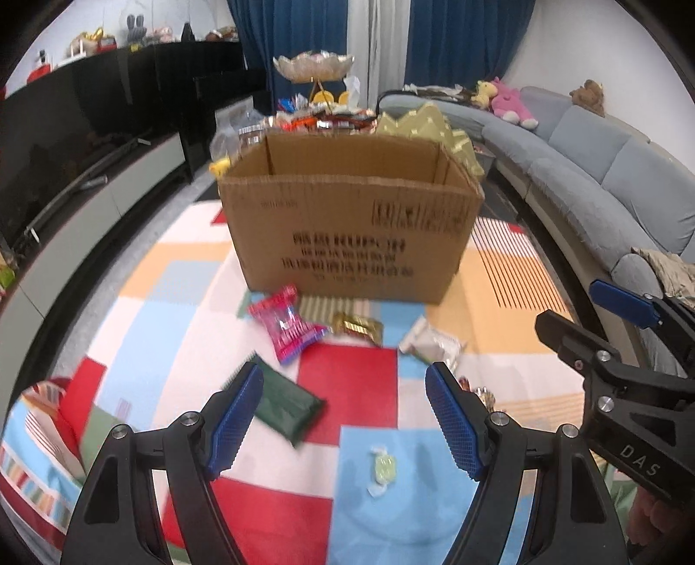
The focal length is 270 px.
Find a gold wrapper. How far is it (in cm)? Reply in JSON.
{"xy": [351, 324], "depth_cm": 27.3}
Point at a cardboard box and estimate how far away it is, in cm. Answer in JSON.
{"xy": [351, 216], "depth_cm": 22.1}
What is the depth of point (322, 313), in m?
0.300
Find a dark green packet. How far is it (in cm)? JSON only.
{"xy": [288, 407], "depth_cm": 21.7}
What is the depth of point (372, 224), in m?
0.226
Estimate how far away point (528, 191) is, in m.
1.056
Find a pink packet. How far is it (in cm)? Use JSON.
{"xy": [290, 334], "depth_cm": 25.3}
